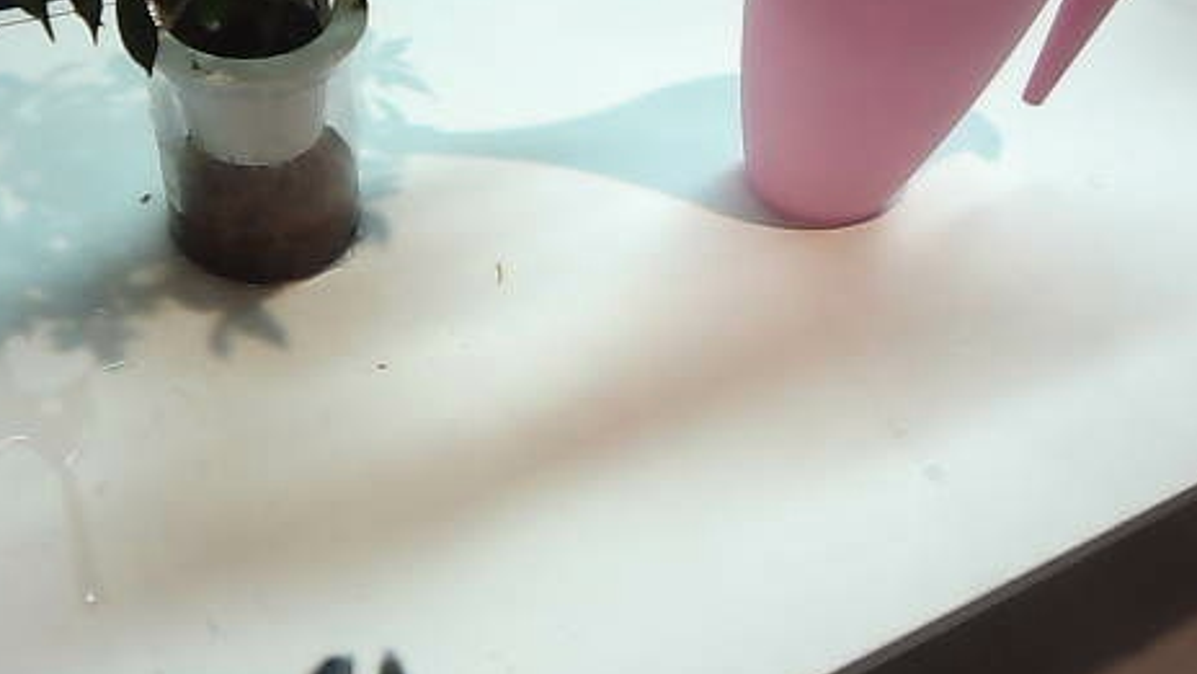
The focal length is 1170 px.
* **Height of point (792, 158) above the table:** 2.0 inches
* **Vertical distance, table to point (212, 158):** 2.8 inches
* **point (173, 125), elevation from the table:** 3.1 inches
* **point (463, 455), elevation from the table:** 0.0 inches
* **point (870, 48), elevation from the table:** 5.7 inches
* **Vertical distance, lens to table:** 18.3 inches
